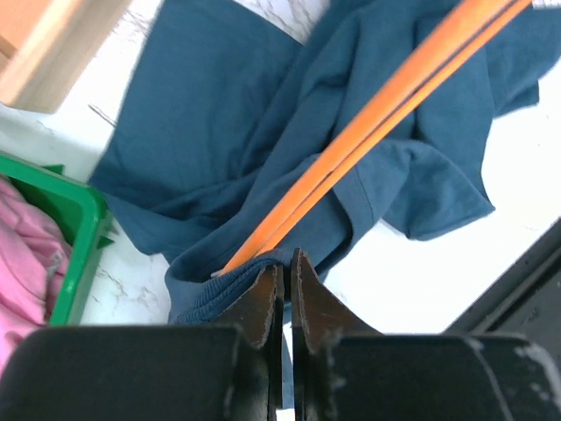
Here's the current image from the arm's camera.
Need depth of pixel [8, 279] from the camera.
Options: 550 mm | 274 mm | 1105 mm | 2219 mm
Answer:
274 mm
Tell me the distance from the camera to pixel [280, 93].
Options: 574 mm | 290 mm
Answer:
290 mm
Depth reading at pixel [450, 292]?
Options: 603 mm | 327 mm | 1114 mm
Answer:
327 mm
Is distance camera to pixel [141, 206] smaller than 640 mm?
Options: No | Yes
Answer:
Yes
What depth would a depth sensor at the camera report for pixel [23, 215]?
Options: 174 mm | 101 mm | 300 mm
Answer:
300 mm
Along the viewing direction, how far away is pixel [200, 193]?
Options: 311 mm | 973 mm | 550 mm
Answer:
311 mm
Could you work out the distance between pixel [23, 215] and pixel [280, 93]?
Options: 436 mm | 227 mm
Answer:
227 mm
Range to pixel [260, 62]?
Options: 524 mm | 297 mm
Answer:
297 mm
